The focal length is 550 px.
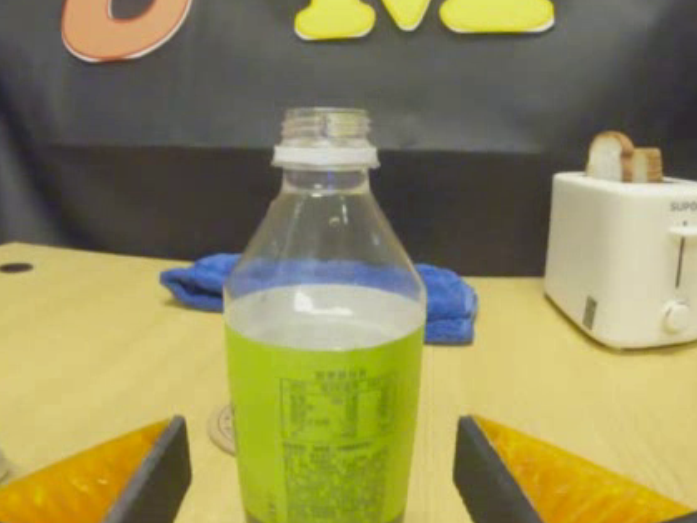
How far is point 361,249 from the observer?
0.147 metres

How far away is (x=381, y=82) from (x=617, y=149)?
320mm

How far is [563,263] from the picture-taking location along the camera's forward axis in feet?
1.724

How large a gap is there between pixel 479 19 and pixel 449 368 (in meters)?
0.479

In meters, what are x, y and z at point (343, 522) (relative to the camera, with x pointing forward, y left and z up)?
(0.151, 0.001, -0.094)

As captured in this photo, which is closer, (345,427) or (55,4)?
(345,427)

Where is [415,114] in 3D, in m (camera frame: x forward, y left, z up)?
(0.640, -0.085, 0.207)

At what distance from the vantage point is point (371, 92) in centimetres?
65.5

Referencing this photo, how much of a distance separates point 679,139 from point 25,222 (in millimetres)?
1109

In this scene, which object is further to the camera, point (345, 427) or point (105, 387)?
point (105, 387)

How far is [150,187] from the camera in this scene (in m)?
0.801

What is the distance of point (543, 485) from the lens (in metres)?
0.108

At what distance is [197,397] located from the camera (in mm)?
358

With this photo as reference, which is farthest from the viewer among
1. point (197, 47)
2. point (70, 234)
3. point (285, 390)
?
point (70, 234)

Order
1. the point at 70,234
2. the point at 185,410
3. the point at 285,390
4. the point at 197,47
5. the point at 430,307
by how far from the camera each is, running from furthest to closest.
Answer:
1. the point at 70,234
2. the point at 197,47
3. the point at 430,307
4. the point at 185,410
5. the point at 285,390

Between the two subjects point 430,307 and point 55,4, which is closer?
point 430,307

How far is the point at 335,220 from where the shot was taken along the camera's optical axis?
5.82 inches

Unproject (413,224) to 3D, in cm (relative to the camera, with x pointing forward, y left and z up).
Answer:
(67.8, -8.3, 5.3)

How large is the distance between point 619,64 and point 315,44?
40.4 centimetres

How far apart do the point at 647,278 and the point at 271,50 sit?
588mm

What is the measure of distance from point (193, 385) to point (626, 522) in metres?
0.339

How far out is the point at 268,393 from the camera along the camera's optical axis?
0.471 feet

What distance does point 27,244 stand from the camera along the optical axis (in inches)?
36.30
